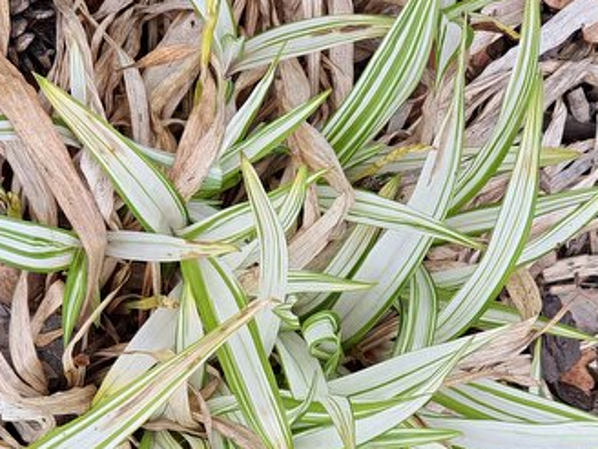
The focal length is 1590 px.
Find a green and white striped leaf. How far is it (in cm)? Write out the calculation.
Pixel: (403, 230)
Endpoints: (349, 340), (465, 48)
Size in pixels = √((465 - 349)² + (340 - 48)²) = 314 px
True size ≈ 13.2 cm
Depth = focal length × true size / size in pixels = 1590 × 13.2 / 314 = 66.8 cm
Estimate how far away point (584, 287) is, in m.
0.758
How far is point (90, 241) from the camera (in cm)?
64.1
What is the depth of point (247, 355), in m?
0.611
